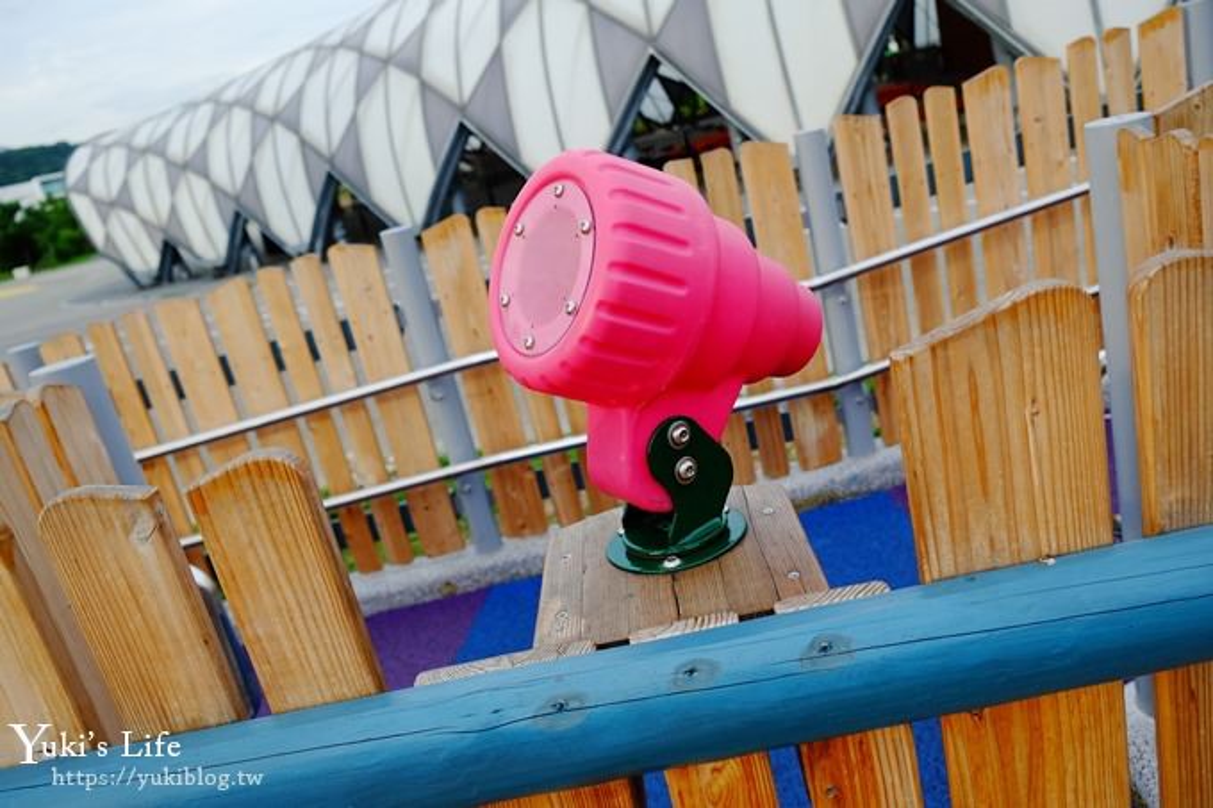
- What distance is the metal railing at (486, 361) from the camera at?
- The camera is 2.90 meters from the metal railing at (486, 361).
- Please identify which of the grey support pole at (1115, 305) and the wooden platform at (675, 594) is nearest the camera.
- I'd say the wooden platform.
